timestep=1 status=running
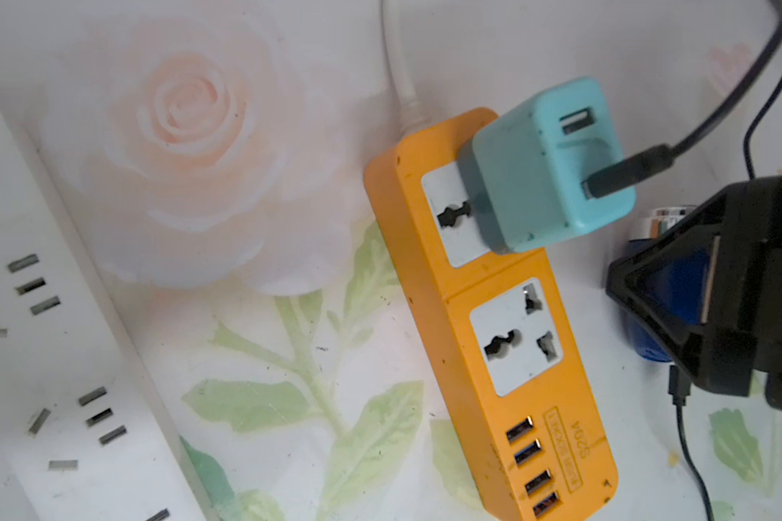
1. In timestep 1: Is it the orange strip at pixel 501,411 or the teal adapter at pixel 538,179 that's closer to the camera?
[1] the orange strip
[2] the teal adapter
2
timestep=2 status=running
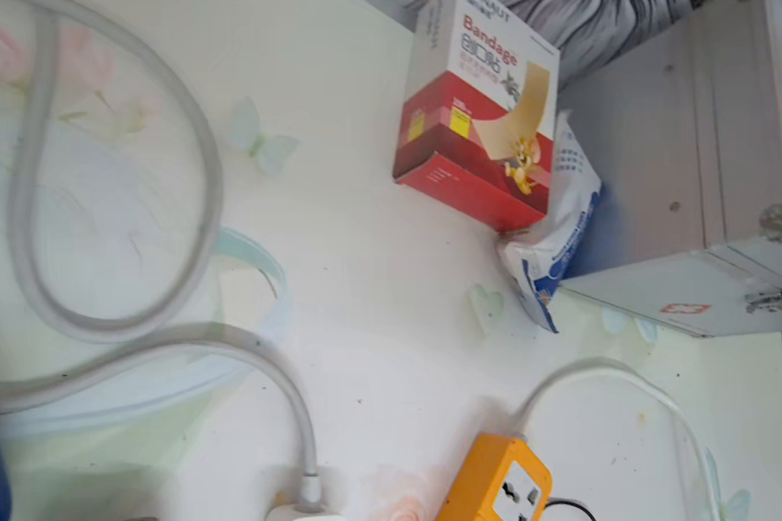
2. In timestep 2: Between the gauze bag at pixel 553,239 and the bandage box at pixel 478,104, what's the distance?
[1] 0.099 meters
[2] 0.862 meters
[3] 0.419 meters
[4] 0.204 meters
1
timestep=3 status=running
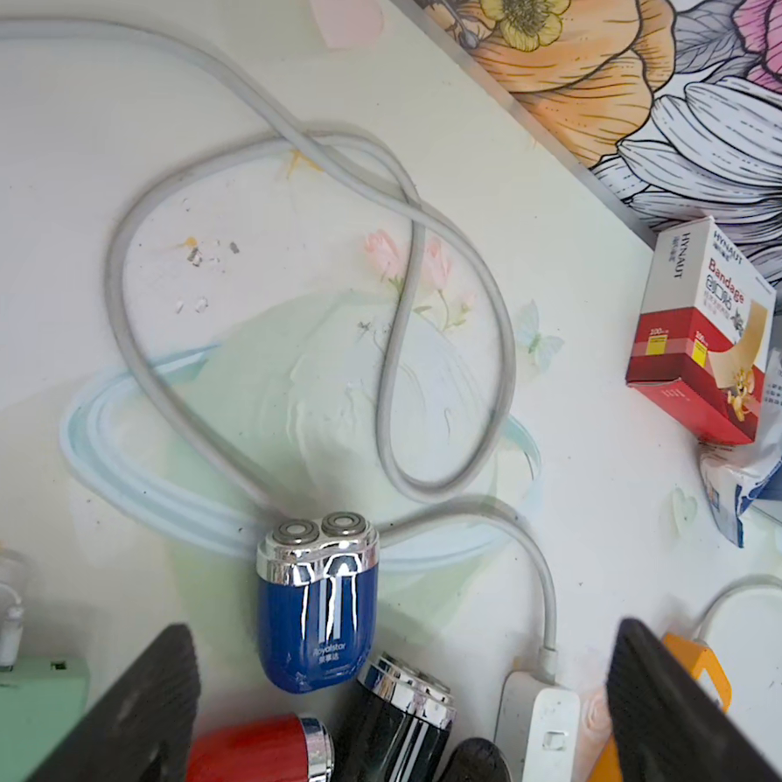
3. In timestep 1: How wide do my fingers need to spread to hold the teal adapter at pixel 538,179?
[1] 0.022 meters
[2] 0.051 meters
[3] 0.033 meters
2
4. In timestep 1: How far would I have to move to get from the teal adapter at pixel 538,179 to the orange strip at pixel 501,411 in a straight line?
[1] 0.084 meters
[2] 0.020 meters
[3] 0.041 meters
1
